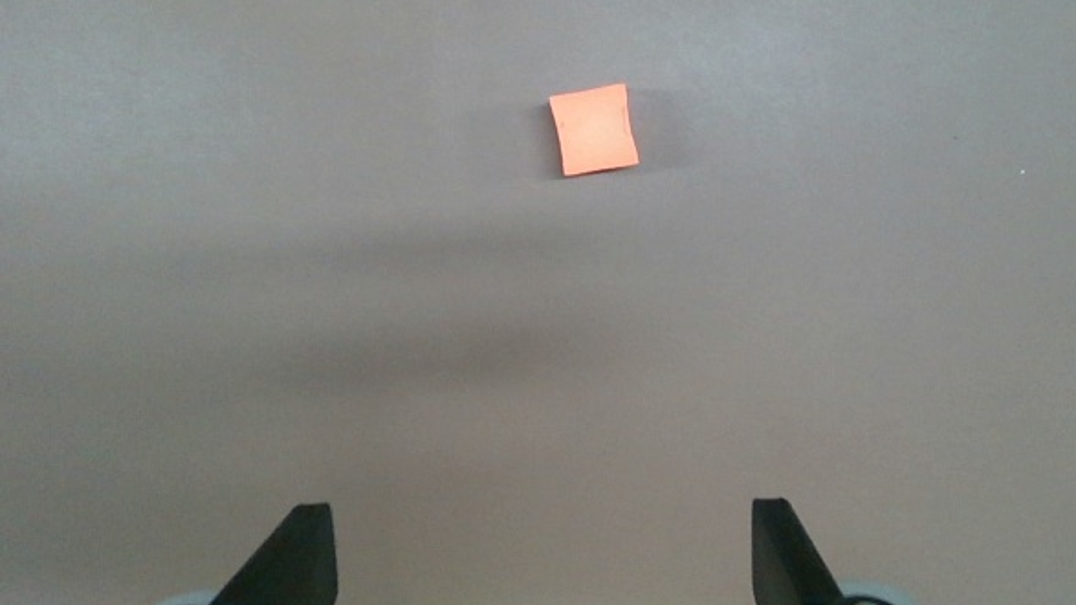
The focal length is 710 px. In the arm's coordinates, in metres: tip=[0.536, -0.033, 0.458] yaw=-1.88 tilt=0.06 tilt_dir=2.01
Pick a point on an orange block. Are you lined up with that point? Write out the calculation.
Orange block: pixel (592, 121)
Going straight down, the gripper lands at: (595, 238)
Offset right in the image ≈ -0.001 m
Offset up in the image ≈ 0.099 m
Image right, in the arm's axes = (cos(yaw), sin(yaw)) = (cos(-1.88), sin(-1.88)) = (-0.304, -0.953)
Image up, in the arm's axes = (-sin(yaw), cos(yaw)) = (0.953, -0.304)
Move = offset right × image right + offset up × image up = -0.001 × (-0.304, -0.953) + 0.099 × (0.953, -0.304) = (0.095, -0.029) m
Goal = tip + move = (0.536, -0.033) + (0.095, -0.029) = (0.631, -0.062) m
Length of the move = √(0.095² + (-0.029)²) = 0.099 m
Lined up (within 0.02 m)? 0.099 ≥ 0.02, so no
